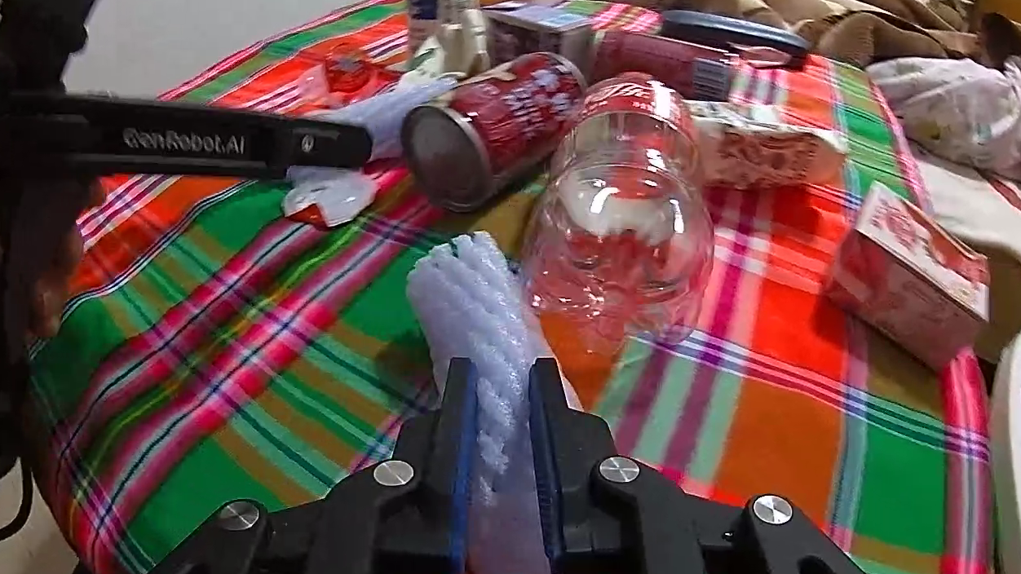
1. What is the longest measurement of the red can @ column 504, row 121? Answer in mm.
Estimated 93 mm.
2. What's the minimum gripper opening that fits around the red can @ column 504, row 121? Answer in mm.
Around 47 mm across.
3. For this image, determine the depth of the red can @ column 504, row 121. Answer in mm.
Close to 202 mm.
